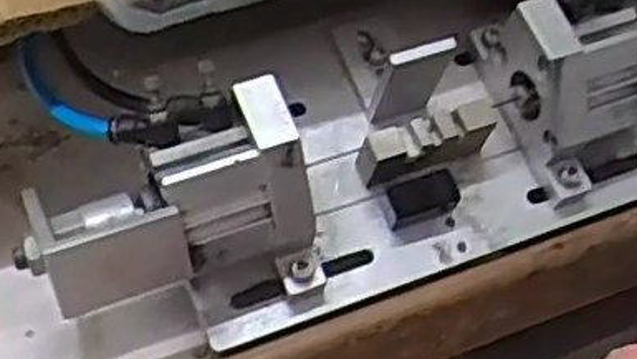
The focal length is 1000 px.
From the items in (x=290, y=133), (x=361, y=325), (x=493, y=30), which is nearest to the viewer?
(x=290, y=133)

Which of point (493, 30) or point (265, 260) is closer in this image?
point (265, 260)

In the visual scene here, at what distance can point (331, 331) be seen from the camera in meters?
0.50

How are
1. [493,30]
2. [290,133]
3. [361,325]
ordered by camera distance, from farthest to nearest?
[493,30]
[361,325]
[290,133]

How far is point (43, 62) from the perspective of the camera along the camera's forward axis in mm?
549

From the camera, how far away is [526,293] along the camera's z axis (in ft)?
1.77

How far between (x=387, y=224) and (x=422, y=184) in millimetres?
27

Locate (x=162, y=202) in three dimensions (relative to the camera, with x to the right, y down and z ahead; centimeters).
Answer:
(-7.0, 1.0, 44.9)

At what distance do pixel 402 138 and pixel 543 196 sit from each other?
3.72 inches

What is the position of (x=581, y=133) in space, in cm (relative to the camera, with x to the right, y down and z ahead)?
(13.6, -2.4, 52.1)

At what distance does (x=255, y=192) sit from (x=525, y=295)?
170 mm

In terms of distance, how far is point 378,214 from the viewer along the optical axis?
525mm

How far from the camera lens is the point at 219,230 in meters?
0.46

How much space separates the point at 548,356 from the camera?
1.956 feet

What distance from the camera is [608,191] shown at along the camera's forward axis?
54.8 centimetres

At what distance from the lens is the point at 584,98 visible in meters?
0.52

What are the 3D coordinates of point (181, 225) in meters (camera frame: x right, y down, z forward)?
(-0.061, 0.021, 0.447)

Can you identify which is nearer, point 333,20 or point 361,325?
point 361,325

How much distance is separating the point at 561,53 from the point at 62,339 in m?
0.29

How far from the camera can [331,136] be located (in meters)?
0.55

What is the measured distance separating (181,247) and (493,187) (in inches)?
7.21

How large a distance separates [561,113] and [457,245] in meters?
0.09

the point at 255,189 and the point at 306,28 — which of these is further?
the point at 306,28
